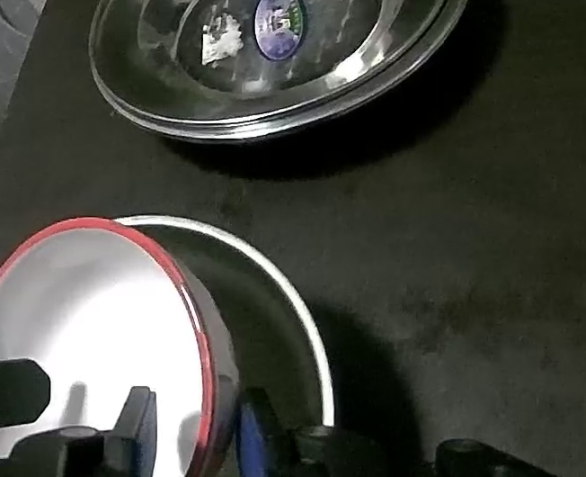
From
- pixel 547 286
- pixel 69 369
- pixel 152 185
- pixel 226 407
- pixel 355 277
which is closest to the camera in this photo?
pixel 226 407

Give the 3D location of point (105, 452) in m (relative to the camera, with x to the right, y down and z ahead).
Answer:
(-0.029, 0.034, 0.098)

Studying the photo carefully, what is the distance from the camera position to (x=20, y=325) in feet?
0.58

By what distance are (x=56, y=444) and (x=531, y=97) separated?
0.703ft

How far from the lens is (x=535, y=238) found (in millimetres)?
212

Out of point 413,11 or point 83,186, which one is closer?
point 413,11

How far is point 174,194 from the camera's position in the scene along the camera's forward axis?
265 millimetres

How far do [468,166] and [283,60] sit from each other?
9.1 centimetres

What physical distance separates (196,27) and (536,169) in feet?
0.55

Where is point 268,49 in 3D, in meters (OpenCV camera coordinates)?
(-0.009, -0.081, 0.277)

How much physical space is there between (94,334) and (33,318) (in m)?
0.02

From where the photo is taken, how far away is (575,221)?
0.691ft

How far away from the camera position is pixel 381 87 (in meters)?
0.22

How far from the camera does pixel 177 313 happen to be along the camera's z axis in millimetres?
170

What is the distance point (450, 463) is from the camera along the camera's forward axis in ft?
0.28

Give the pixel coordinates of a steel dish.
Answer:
(276, 301)

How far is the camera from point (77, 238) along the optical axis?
16.9cm
